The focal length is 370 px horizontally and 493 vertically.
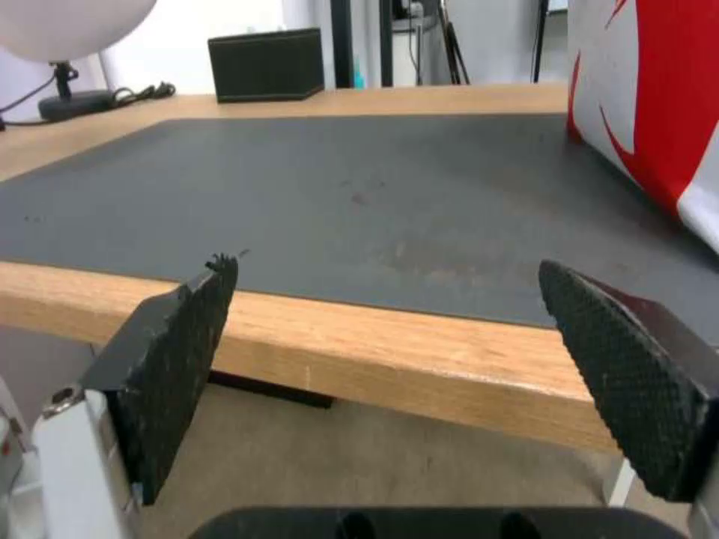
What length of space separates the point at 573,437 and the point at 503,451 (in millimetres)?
972

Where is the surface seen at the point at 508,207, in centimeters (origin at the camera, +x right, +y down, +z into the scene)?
(11.7, -3.4, 28.7)

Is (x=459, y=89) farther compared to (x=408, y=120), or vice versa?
(x=459, y=89)

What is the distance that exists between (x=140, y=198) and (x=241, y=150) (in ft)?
0.459

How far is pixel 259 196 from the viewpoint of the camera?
0.348 m

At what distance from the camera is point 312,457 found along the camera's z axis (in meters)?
1.070

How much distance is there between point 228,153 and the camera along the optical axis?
0.470m

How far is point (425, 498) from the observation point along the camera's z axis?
94.7 centimetres

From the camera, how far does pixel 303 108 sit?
65.9 cm

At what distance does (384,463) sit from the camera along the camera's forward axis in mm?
1032

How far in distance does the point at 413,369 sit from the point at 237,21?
2.802 ft

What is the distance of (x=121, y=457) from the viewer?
0.074m

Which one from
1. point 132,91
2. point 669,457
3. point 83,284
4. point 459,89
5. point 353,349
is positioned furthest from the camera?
point 132,91

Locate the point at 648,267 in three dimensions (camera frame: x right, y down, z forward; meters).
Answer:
(0.171, 0.001, 0.214)

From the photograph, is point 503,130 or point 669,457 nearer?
point 669,457

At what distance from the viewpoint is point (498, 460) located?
39.66 inches

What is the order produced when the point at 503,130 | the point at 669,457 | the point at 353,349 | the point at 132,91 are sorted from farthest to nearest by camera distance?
the point at 132,91 → the point at 503,130 → the point at 353,349 → the point at 669,457

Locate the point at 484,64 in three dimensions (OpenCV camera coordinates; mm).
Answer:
(911, -1104, 2662)

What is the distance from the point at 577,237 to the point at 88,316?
0.325 metres

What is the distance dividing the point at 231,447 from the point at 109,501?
1188 millimetres

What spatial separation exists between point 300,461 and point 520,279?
3.224ft

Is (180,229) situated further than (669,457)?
Yes

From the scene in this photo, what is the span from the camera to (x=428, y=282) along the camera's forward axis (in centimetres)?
22.4
